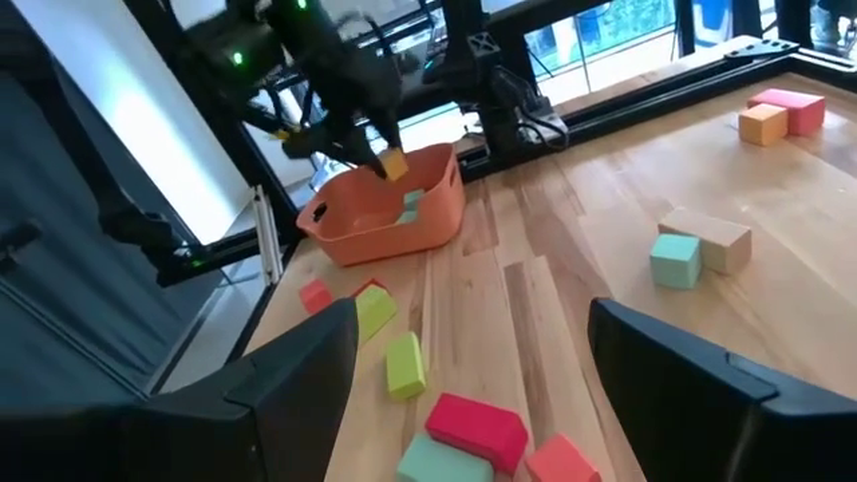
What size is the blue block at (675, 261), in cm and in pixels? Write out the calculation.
Physical size ≈ 4.3 cm
Edges: (675, 234), (675, 288)
Apparent size = 288 - 234 = 54 px
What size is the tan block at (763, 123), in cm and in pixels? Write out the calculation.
Physical size ≈ 4.5 cm
Edges: (763, 103), (763, 145)
Apparent size = 145 - 103 = 42 px
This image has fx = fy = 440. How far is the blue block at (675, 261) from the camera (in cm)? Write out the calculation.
Depth = focal length × physical size / apparent size = 440 × 4.3 / 54 = 35.0 cm
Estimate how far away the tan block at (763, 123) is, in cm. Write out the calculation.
Depth = focal length × physical size / apparent size = 440 × 4.5 / 42 = 47.1 cm
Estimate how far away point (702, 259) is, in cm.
34.6
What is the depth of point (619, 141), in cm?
57.0
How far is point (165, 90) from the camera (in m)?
2.661
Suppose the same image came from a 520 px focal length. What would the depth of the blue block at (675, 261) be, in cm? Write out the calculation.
Depth = focal length × physical size / apparent size = 520 × 4.3 / 54 = 41.4 cm
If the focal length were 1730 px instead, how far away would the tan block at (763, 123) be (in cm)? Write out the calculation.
Depth = focal length × physical size / apparent size = 1730 × 4.5 / 42 = 185.4 cm
